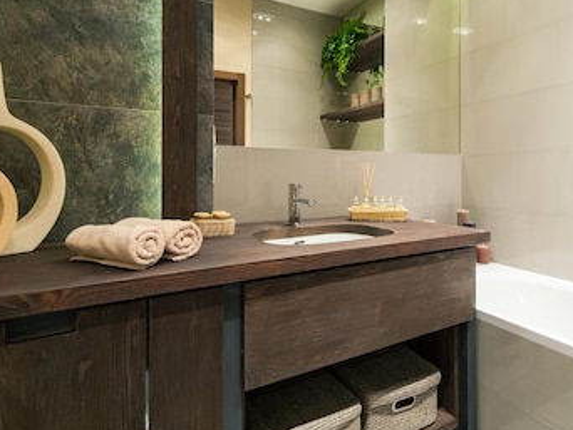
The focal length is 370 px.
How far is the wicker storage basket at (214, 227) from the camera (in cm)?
121.4
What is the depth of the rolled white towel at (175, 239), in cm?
88.0
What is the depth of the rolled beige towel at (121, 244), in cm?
79.9
